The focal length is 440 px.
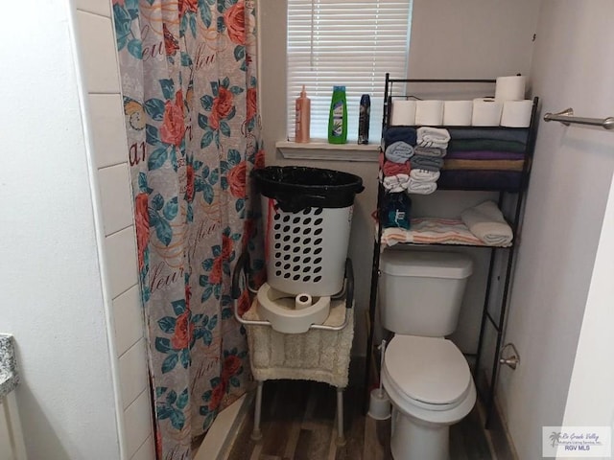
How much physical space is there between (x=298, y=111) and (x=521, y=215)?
1.05m

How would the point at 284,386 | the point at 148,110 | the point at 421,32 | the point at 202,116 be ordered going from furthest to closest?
the point at 284,386
the point at 421,32
the point at 202,116
the point at 148,110

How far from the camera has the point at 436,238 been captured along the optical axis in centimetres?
177

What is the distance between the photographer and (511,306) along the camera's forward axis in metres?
1.85

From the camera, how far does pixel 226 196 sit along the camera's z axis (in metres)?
1.79

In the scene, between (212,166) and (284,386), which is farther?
(284,386)

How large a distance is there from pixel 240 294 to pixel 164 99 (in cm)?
89

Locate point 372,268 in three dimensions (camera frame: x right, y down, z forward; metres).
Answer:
(0.31, 0.18, 2.08)

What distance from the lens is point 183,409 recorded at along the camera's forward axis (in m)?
1.38

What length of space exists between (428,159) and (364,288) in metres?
0.82

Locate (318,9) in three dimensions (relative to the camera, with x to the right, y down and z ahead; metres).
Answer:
(0.05, -0.98, 1.96)

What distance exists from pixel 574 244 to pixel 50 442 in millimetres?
1455

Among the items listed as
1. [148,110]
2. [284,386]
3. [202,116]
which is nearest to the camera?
[148,110]

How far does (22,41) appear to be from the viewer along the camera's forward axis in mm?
794

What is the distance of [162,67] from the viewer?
1174 mm

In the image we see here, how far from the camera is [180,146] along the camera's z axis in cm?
130

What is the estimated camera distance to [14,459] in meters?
1.02

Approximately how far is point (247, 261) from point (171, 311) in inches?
27.3

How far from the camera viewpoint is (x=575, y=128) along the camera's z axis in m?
1.32

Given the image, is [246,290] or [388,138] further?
[246,290]

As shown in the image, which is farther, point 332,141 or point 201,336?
point 332,141

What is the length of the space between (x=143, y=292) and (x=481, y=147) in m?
1.29

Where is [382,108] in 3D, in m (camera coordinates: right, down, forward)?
(0.35, -0.56, 2.05)
